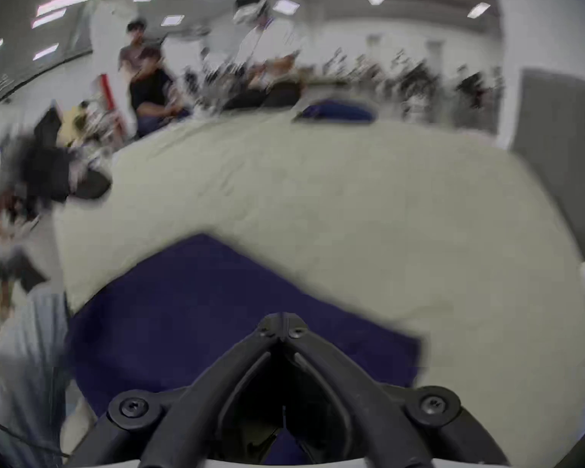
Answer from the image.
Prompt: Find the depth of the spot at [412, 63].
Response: 574.2 cm

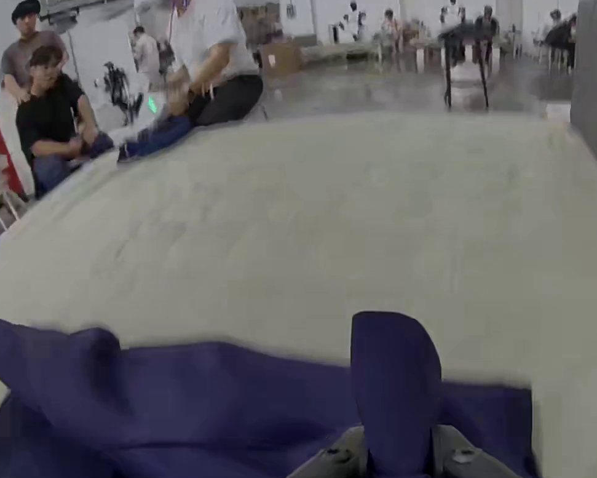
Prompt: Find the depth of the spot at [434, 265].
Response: 37.3 cm

